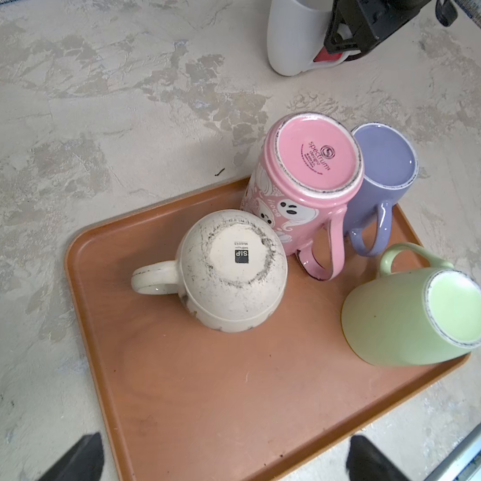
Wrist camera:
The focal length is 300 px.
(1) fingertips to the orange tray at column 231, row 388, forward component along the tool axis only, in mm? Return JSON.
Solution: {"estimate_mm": 139}
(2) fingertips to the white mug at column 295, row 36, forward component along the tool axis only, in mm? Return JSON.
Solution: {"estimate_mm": 356}
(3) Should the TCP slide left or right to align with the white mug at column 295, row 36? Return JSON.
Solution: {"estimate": "right"}
